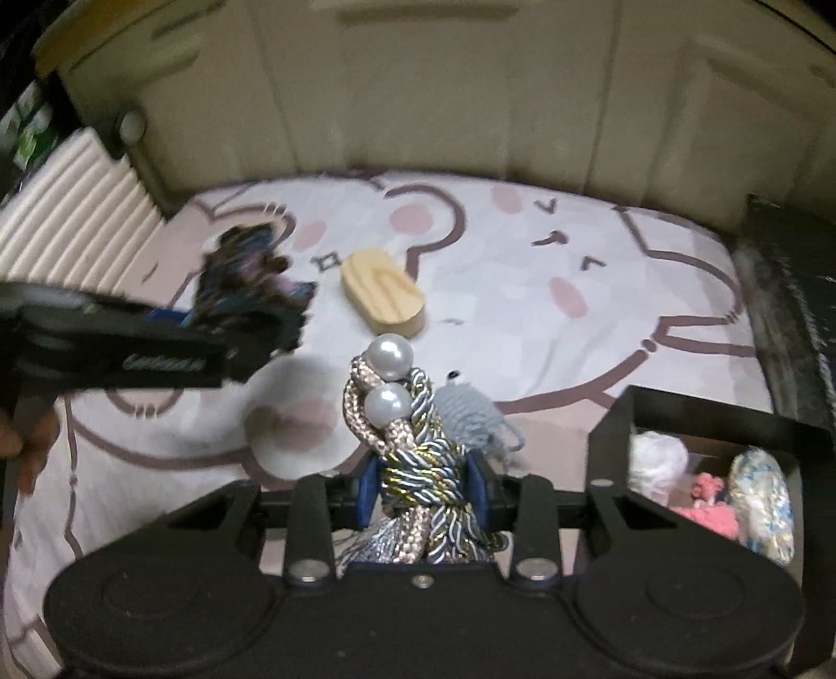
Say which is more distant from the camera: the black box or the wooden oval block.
The wooden oval block.
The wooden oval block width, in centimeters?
Around 4.8 centimetres.
